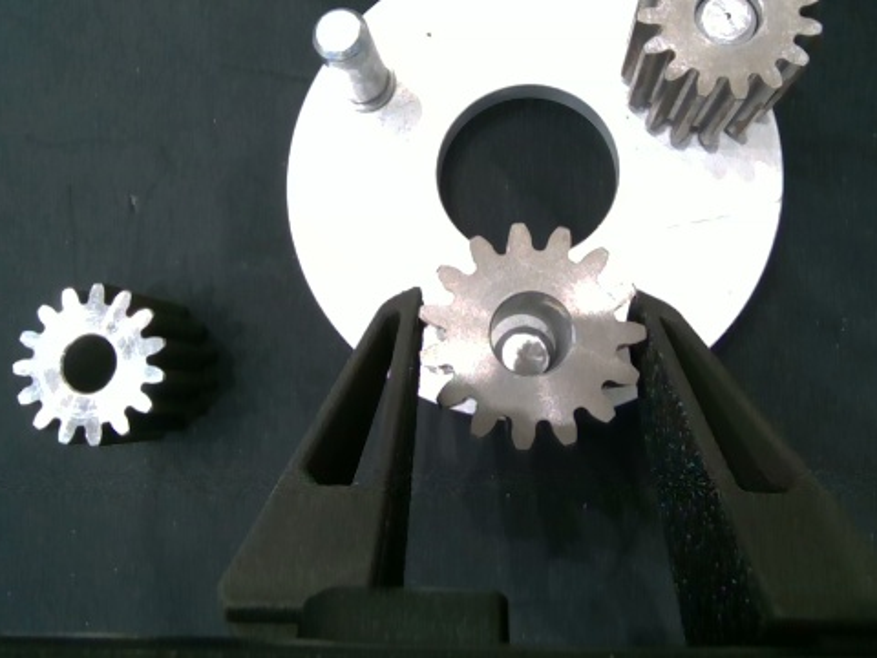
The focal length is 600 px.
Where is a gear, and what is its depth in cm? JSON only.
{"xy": [534, 340], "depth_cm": 11.4}
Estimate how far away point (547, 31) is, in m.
0.170
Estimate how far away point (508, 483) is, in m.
0.164
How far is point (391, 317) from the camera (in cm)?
10.8
